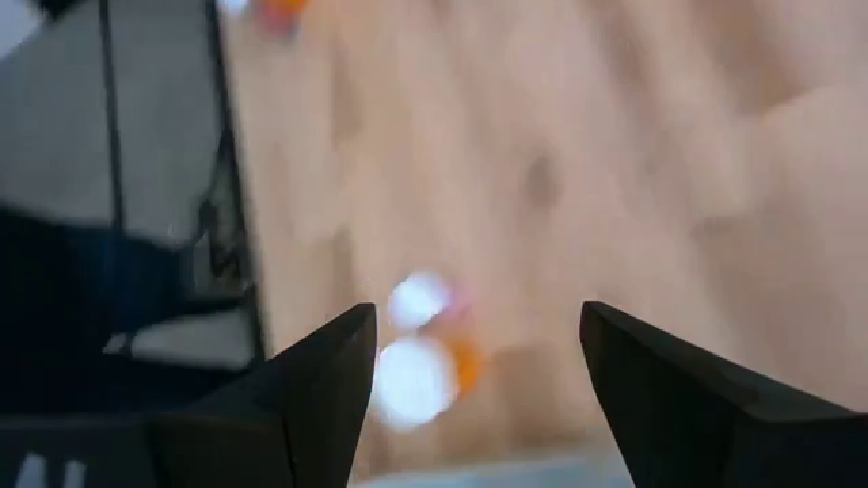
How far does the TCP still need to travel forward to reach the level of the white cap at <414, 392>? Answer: about 9.5 centimeters
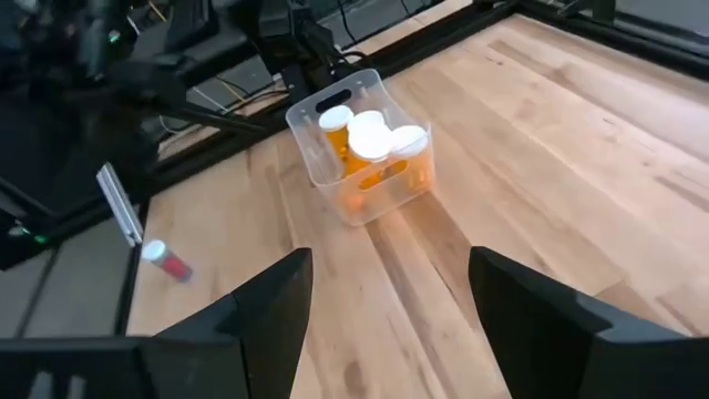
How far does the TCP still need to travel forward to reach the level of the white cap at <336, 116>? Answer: about 37.6 centimeters
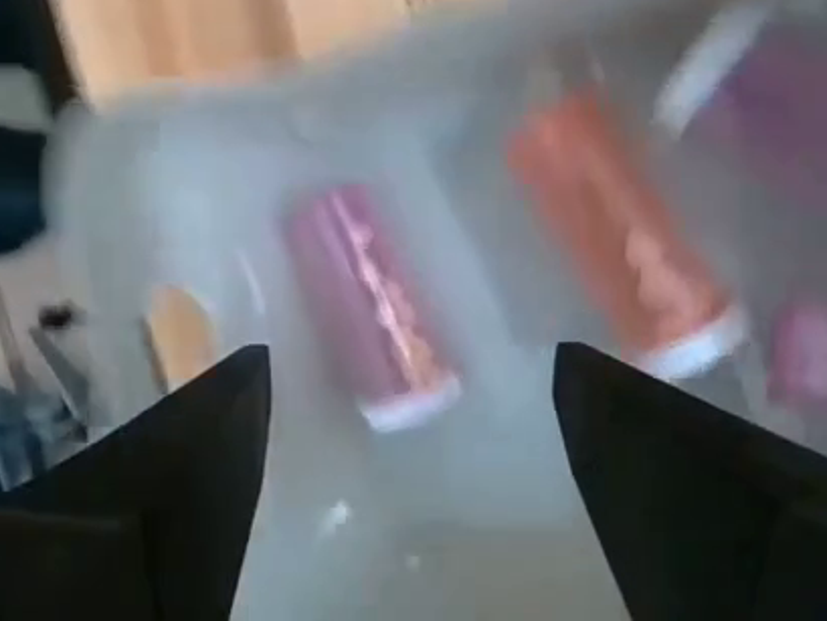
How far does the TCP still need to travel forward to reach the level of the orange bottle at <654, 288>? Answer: about 4.5 centimeters
